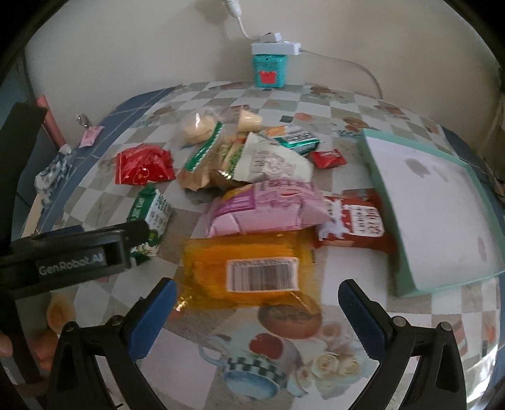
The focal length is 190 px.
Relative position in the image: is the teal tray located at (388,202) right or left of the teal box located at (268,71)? right
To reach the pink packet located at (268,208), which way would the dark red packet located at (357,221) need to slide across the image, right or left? left
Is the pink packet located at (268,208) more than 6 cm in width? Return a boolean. false
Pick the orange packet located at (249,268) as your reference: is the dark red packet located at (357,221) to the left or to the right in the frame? right
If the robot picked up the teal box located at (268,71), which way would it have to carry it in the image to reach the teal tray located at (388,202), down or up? down
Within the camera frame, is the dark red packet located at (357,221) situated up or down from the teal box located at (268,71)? down
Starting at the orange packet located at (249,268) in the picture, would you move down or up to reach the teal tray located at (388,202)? up
